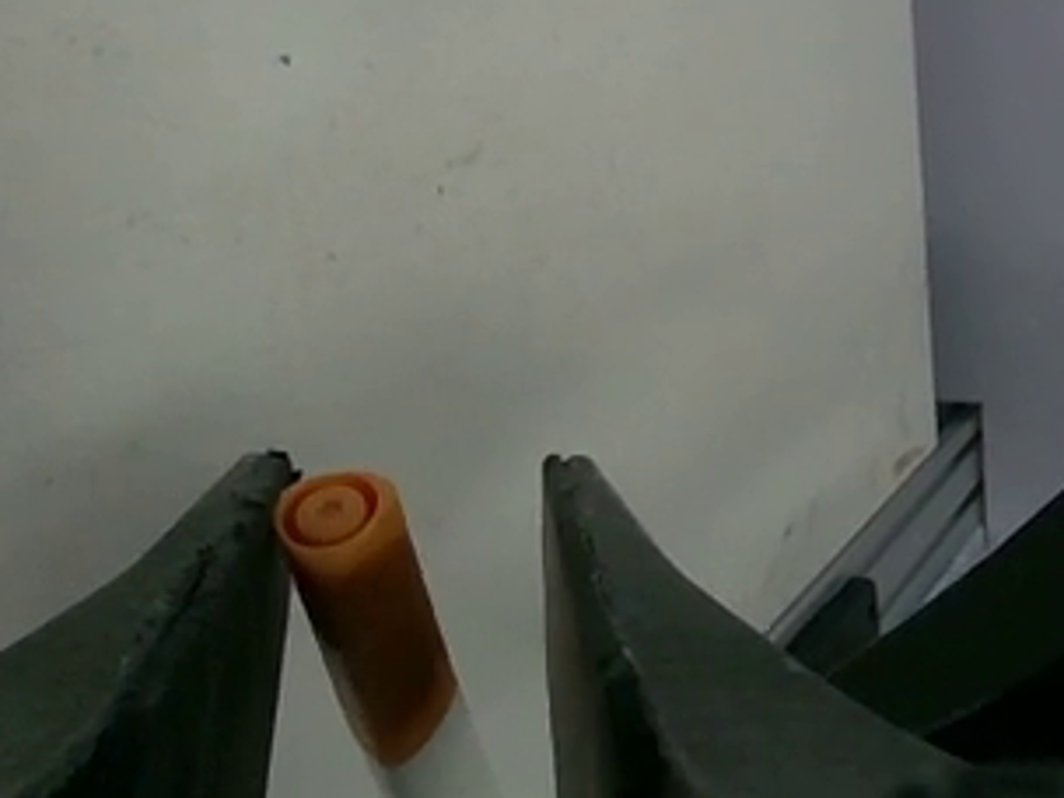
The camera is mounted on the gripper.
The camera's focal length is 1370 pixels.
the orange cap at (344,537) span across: 1.1 cm
